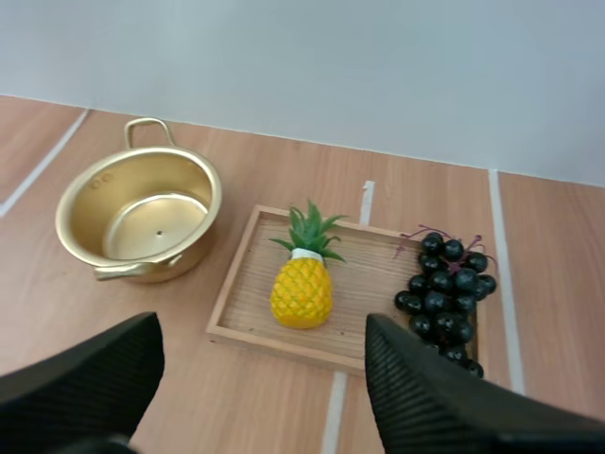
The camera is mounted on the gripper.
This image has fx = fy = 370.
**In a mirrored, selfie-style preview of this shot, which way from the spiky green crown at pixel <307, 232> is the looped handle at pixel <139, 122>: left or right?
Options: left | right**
right

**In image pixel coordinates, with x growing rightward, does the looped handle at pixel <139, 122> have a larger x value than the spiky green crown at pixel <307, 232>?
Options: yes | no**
no

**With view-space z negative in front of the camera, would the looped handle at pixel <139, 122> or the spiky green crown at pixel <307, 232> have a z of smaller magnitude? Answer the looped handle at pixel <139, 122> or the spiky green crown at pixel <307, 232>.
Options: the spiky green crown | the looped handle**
the spiky green crown

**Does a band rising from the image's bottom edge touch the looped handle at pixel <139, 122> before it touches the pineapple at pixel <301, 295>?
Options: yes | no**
no

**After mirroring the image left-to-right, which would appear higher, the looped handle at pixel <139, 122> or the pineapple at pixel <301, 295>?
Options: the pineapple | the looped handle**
the looped handle

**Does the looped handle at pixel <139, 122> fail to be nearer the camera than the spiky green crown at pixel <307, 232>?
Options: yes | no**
yes

